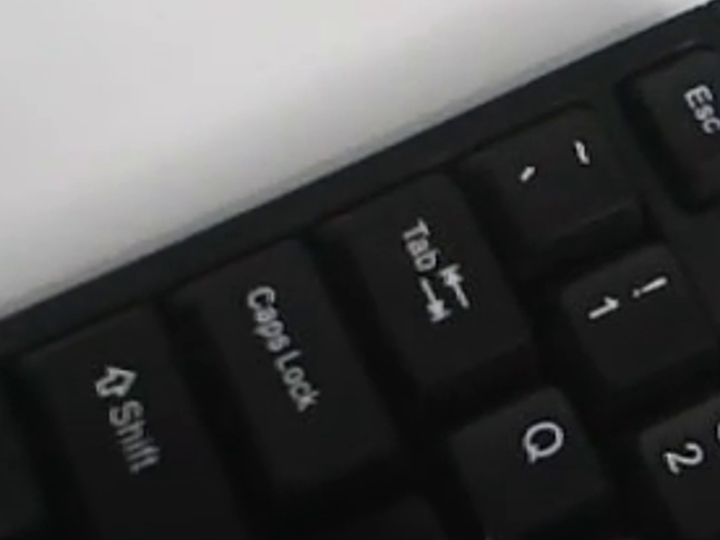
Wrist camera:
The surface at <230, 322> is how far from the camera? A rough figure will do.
approx. 15 centimetres
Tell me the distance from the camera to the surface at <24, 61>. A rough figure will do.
approx. 18 centimetres
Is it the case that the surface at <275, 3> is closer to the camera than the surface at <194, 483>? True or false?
false
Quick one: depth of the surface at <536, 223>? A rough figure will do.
approx. 15 centimetres
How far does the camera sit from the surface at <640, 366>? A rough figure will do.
approx. 14 centimetres
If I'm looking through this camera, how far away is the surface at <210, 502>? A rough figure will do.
approx. 14 centimetres
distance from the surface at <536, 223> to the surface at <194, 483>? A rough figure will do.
approx. 5 centimetres
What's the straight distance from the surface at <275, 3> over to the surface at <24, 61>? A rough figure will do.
approx. 3 centimetres
